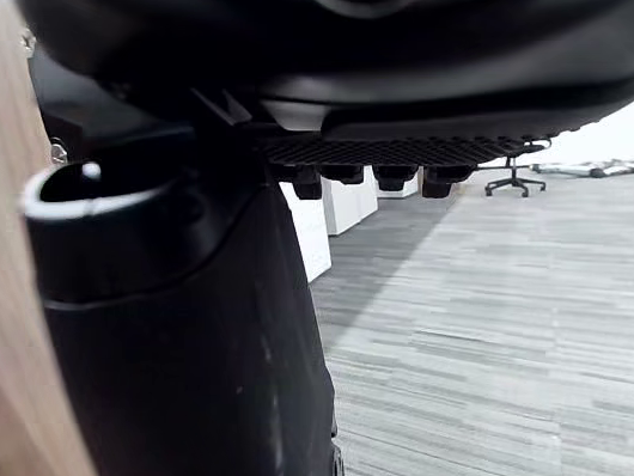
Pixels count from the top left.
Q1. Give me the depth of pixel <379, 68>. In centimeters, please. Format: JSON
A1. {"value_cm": 5.2}

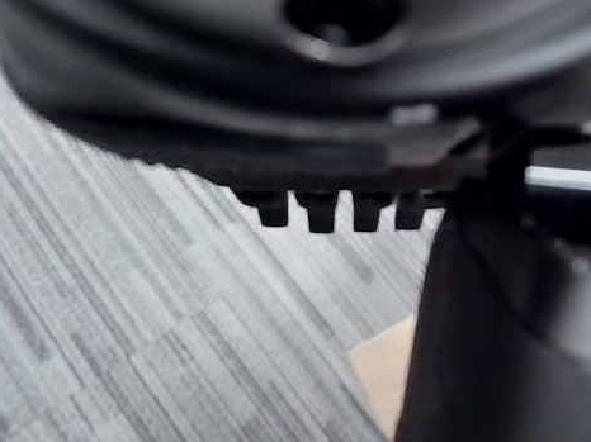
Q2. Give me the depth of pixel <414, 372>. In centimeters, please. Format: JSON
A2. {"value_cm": 6.7}

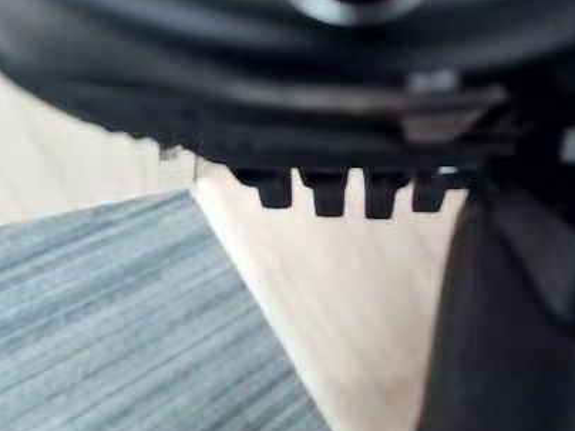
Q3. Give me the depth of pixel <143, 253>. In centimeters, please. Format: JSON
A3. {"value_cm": 57.9}

